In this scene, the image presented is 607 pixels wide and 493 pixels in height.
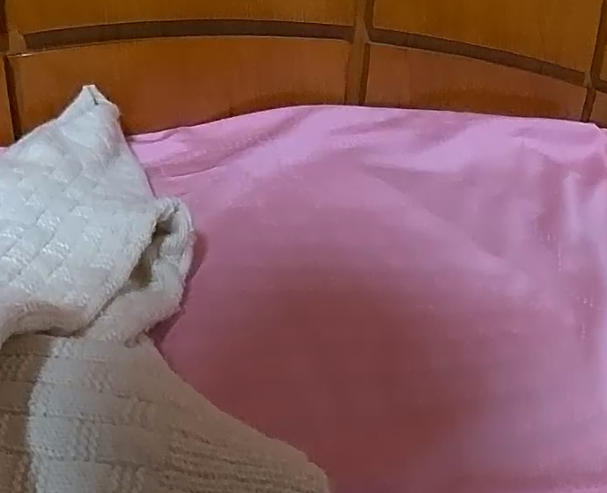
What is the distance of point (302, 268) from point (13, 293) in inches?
7.79

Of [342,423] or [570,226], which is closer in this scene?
[342,423]

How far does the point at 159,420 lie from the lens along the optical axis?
7.53 inches

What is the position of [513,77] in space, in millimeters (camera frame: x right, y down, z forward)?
(282, -232, 665)

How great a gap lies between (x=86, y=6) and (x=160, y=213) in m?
0.301

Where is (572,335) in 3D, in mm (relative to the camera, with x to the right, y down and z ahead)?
(200, 54, 365)

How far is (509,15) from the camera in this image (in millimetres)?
616

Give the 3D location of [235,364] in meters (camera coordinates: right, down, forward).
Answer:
(-0.037, 0.064, 0.291)

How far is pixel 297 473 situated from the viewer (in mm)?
194

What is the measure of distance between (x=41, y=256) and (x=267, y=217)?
194 mm

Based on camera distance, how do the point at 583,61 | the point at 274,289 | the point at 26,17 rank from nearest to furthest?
the point at 274,289 → the point at 26,17 → the point at 583,61

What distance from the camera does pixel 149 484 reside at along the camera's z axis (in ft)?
0.559

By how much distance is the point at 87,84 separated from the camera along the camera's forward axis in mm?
528

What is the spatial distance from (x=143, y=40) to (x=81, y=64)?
0.068 metres

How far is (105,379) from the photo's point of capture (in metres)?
0.199

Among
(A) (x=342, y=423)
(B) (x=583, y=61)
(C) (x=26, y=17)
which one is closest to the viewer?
(A) (x=342, y=423)

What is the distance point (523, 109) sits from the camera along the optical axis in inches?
27.37

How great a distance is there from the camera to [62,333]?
0.776 ft

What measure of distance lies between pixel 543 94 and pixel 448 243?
39.4cm

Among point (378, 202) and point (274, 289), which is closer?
point (274, 289)

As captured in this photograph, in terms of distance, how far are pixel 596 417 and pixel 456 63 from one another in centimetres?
47.1

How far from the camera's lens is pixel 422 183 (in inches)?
20.78

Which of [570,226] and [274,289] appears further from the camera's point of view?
[570,226]
